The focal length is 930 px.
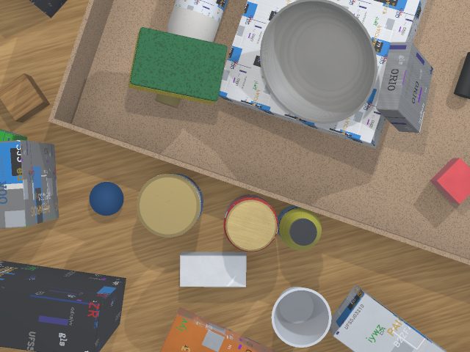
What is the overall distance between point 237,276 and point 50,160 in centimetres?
27.2

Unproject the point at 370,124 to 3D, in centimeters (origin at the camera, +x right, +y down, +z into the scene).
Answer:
(15.6, -6.0, 106.9)

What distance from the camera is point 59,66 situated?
46.35 inches

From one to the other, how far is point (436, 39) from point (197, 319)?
0.463m

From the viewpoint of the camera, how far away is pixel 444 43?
117.4 cm

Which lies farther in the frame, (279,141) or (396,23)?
(279,141)

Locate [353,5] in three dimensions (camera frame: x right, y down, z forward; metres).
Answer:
(0.139, -0.200, 1.085)

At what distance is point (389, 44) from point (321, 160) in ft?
0.598

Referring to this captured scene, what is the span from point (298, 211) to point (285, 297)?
15.8 centimetres

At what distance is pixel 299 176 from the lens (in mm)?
1175

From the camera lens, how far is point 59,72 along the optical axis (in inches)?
46.36

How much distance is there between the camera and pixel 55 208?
3.800ft

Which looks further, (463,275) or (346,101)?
(463,275)

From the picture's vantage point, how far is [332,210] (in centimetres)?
117.6

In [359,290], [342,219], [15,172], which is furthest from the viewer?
[359,290]

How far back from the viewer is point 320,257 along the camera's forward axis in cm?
117.9

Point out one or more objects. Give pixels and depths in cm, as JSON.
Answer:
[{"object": "bottle", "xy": [299, 227], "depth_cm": 102.7}, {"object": "cup", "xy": [301, 317], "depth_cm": 117.6}]

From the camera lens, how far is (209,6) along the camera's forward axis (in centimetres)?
111.7
